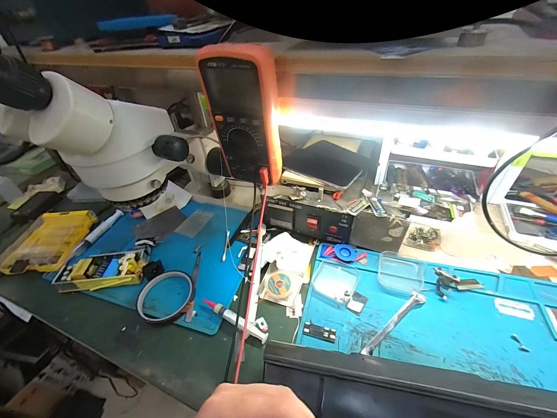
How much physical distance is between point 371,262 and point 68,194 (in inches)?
27.44

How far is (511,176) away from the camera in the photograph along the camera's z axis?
0.455 metres

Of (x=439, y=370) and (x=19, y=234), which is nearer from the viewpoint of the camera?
(x=439, y=370)

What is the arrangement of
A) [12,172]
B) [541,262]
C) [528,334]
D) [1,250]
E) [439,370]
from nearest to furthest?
[439,370], [528,334], [541,262], [1,250], [12,172]

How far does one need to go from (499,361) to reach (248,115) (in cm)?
42.4

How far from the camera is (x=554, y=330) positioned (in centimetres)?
31.9

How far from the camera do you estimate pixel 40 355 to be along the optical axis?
0.898m

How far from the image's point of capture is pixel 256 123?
0.308 metres

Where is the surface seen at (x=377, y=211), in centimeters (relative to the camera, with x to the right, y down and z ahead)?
(15.0, 0.3, 37.7)

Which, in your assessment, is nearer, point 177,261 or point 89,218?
point 177,261

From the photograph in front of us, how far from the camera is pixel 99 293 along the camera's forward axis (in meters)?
0.409

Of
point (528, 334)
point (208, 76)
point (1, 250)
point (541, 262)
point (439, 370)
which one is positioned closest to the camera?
point (439, 370)

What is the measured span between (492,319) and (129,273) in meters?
0.552

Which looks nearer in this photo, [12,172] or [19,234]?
[19,234]

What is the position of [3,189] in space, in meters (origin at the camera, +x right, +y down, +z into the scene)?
(-0.657, -0.045, 0.594)

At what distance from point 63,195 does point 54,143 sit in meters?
0.485

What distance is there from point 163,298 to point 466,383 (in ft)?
1.302

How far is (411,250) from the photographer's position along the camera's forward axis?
1.443 feet

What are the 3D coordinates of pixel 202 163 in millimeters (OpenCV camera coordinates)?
(-135, -81, 442)

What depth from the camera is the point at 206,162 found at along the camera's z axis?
0.449 metres

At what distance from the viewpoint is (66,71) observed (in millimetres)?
480

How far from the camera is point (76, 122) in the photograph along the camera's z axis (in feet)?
0.760

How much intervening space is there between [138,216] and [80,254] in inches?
4.71
